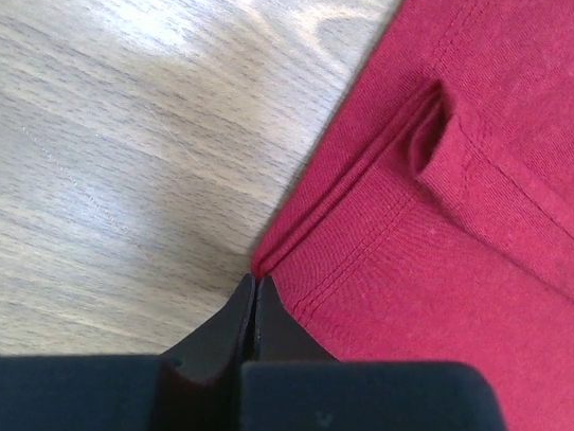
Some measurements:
How far is the point at column 141, row 268 from me, looking through this camera (centimeters)? No need to be exact. Tell me briefly.
14 cm.

Depth reading at the point at column 426, row 123 (centimeters)? No need to be exact. Tell me briefly.
14 cm.

How far does the camera sit from the point at column 279, row 58 (centimeters)? No need to be exact. Answer in a sentence.
I'd estimate 13 cm.

